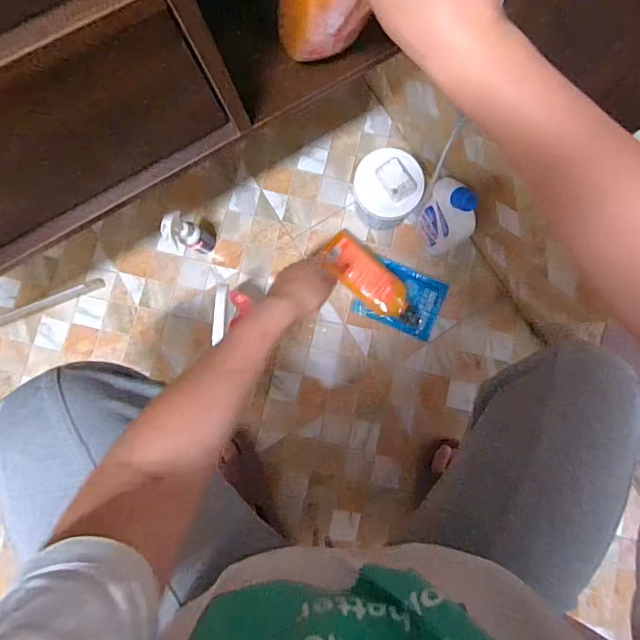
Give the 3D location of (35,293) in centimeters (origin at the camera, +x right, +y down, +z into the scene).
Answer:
(-50.1, -5.2, 82.5)

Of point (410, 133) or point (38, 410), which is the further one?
point (410, 133)

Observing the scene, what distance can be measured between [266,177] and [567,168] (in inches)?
26.13

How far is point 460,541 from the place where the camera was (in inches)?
18.40

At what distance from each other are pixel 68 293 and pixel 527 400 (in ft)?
2.567

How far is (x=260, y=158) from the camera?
0.807 m

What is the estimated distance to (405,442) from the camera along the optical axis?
779mm

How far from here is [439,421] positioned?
0.774m

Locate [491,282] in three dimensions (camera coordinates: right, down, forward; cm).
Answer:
(32.4, -7.0, 76.3)

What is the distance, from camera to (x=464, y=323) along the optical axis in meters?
0.773

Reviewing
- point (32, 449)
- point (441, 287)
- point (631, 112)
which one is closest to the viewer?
point (631, 112)

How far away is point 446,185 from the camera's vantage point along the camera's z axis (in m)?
0.594

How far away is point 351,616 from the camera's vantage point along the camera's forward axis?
0.270 meters

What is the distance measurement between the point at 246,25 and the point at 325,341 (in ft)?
1.684

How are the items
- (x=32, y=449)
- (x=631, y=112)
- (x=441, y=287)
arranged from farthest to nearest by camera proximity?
1. (x=441, y=287)
2. (x=32, y=449)
3. (x=631, y=112)

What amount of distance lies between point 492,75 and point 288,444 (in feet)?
2.291

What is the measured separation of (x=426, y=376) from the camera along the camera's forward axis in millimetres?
780

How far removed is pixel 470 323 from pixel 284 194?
426 mm

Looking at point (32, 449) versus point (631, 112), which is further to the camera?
point (32, 449)

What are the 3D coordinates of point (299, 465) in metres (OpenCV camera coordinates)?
(-0.031, 0.257, 0.794)

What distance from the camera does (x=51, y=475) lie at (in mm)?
419

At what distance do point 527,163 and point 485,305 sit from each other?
573 millimetres
